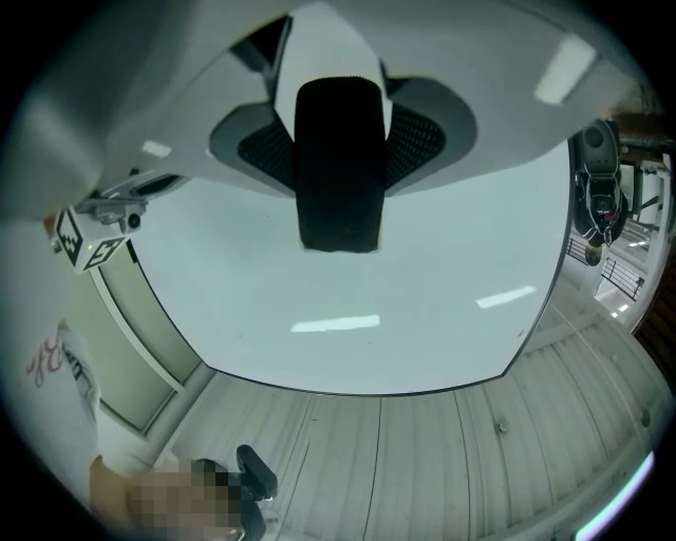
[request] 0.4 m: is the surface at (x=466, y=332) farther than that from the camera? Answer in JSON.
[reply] {"value": false}
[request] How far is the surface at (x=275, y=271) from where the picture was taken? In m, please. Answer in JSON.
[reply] {"value_m": 0.241}
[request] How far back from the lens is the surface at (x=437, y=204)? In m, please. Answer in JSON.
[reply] {"value_m": 0.163}
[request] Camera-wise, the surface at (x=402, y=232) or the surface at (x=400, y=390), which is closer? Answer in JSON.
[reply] {"value": "surface at (x=402, y=232)"}
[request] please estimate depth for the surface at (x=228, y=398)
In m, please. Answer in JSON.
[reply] {"value_m": 1.372}
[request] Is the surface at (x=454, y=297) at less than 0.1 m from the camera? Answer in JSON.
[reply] {"value": false}
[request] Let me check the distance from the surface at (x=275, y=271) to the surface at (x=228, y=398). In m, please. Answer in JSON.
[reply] {"value_m": 2.254}
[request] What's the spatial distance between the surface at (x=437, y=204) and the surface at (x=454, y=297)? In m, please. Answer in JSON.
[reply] {"value_m": 0.142}
